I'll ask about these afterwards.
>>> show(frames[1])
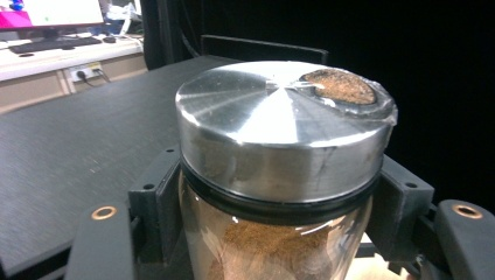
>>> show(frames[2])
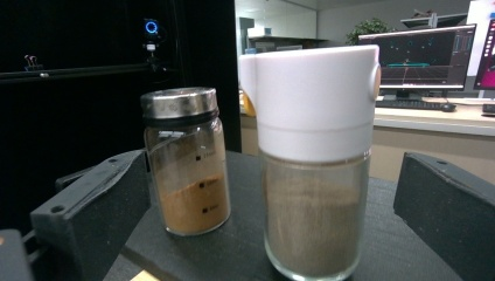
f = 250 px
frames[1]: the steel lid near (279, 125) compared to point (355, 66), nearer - the steel lid near (279, 125)
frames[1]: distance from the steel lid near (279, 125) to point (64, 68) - 170.5 cm
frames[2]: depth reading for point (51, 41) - 99.9 cm
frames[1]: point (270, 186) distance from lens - 5.8 cm
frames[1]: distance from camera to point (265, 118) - 6.2 cm
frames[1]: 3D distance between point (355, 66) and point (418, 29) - 24.6 cm
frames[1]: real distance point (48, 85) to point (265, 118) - 168.3 cm
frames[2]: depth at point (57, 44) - 101.5 cm
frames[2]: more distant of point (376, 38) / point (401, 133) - point (376, 38)
